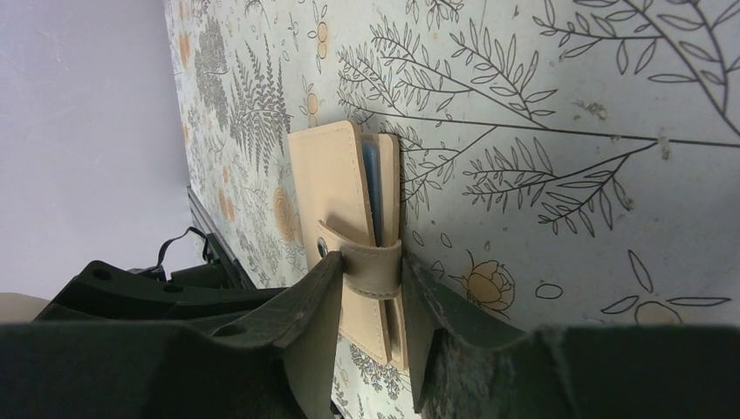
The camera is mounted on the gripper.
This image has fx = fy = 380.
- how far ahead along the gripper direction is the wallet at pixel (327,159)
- 41 mm.
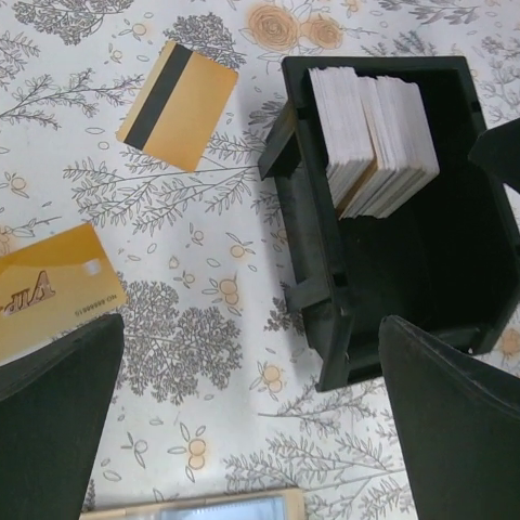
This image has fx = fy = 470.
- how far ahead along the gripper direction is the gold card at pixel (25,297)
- 72 mm.
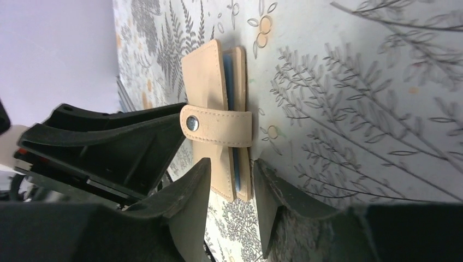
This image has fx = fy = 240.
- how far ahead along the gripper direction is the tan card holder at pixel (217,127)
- 13 mm.
